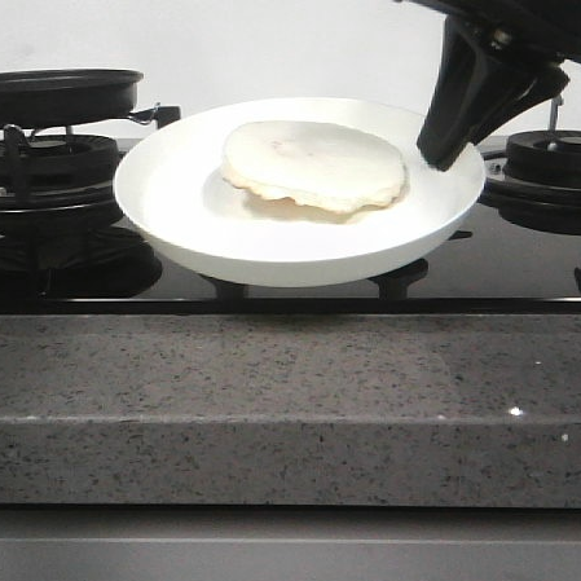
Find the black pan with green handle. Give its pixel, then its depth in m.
(9, 98), 0.429 m
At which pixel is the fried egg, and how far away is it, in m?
(339, 159), 0.536 m
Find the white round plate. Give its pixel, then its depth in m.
(299, 192), 0.297 m
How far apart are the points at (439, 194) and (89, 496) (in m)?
0.218
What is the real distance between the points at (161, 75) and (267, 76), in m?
0.127
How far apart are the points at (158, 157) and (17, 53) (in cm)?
52.0
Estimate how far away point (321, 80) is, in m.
0.760
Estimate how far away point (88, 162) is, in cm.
49.3
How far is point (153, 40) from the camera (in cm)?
75.2
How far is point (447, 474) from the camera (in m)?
0.239
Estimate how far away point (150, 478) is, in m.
0.242
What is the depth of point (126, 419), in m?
0.233
